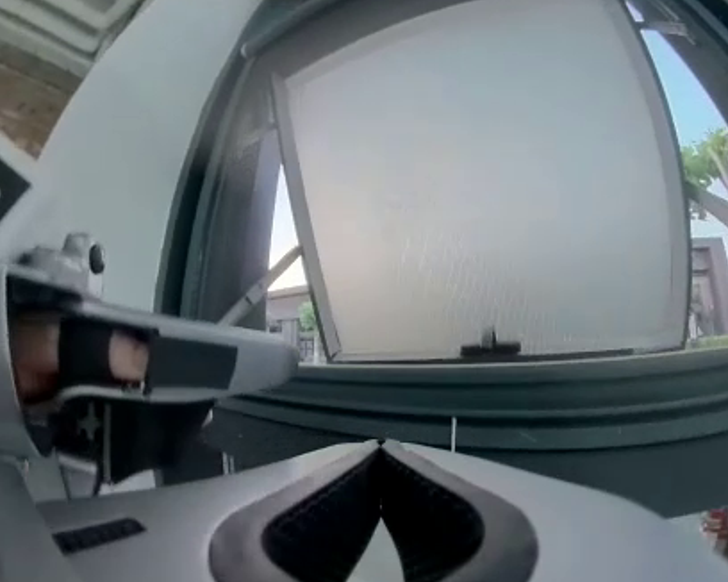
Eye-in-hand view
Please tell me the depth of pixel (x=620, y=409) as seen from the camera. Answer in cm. about 12.7 centimetres
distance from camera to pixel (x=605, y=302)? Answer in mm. about 393 millimetres
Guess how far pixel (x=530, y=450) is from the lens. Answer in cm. about 15.2 centimetres
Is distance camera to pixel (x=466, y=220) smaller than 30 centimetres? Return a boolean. false
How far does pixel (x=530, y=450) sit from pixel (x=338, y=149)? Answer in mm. about 642 millimetres
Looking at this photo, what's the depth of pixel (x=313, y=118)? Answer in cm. about 60.3 centimetres
